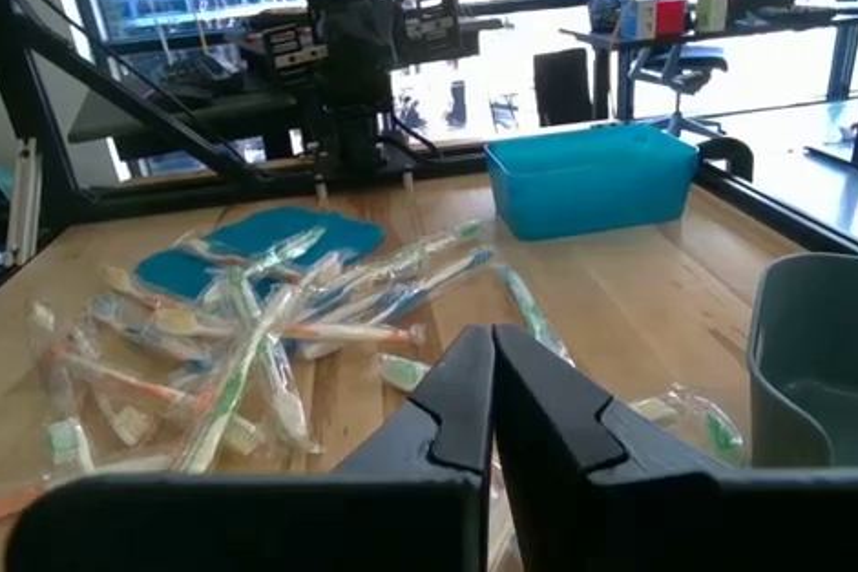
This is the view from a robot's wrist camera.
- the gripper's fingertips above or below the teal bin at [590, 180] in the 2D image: below
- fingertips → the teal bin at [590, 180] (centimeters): 45
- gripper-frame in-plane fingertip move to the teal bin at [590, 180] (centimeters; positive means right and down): [12, 8]
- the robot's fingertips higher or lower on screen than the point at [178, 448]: higher
